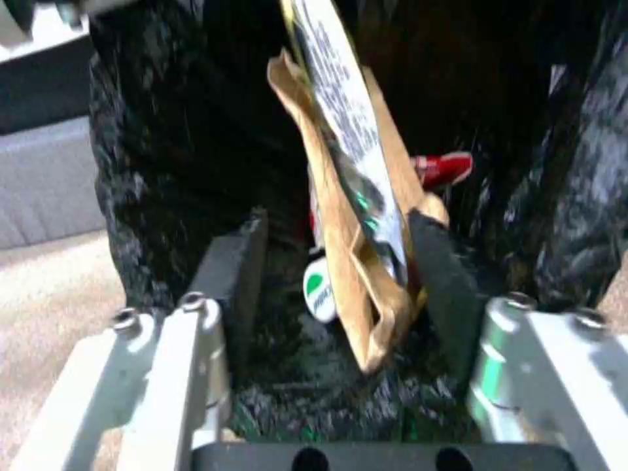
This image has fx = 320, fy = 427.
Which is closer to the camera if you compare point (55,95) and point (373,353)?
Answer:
point (373,353)
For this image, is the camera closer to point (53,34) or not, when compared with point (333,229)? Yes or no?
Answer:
no
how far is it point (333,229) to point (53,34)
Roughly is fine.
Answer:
622 millimetres
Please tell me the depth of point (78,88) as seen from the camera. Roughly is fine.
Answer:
597 millimetres
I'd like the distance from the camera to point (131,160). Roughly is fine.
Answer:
215 millimetres
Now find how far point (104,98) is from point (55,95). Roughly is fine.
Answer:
531 millimetres
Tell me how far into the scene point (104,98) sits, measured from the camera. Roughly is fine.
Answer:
208 millimetres
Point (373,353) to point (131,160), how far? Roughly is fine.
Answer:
183 millimetres
